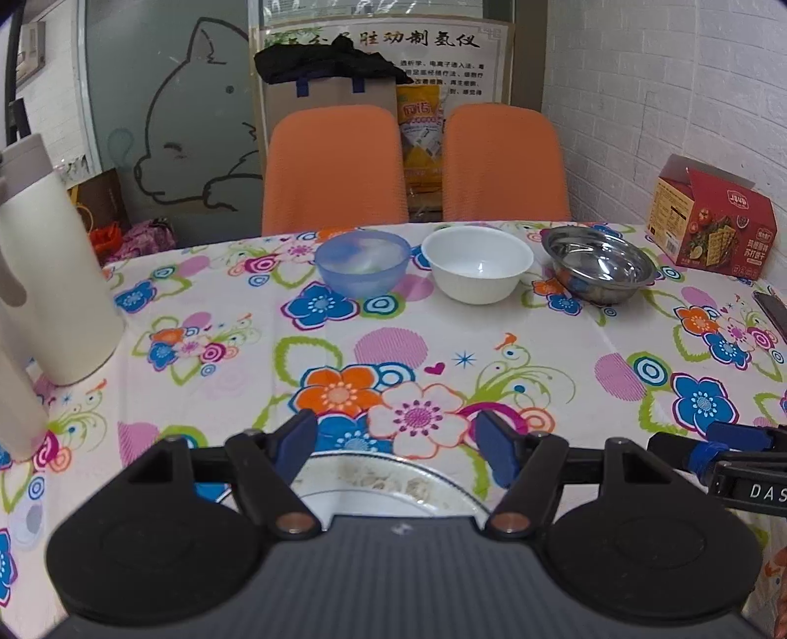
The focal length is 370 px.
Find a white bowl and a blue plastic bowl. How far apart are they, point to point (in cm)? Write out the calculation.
White bowl: pixel (477, 262), depth ≈ 41.1 cm
Blue plastic bowl: pixel (362, 262), depth ≈ 40.5 cm
Gap in the image plane ≈ 13.1 cm
Depth gap = 41.1 - 40.5 = 0.6 cm
Total distance = sqrt(gap in the image plane^2 + depth gap^2) = sqrt(13.1^2 + 0.6^2) = 13.1 cm
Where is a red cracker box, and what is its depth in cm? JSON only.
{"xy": [713, 220], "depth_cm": 38.8}
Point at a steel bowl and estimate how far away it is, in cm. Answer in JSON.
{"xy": [598, 262], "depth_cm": 40.0}
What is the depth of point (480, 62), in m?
1.069
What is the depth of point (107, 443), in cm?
22.1
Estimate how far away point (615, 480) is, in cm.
6.6
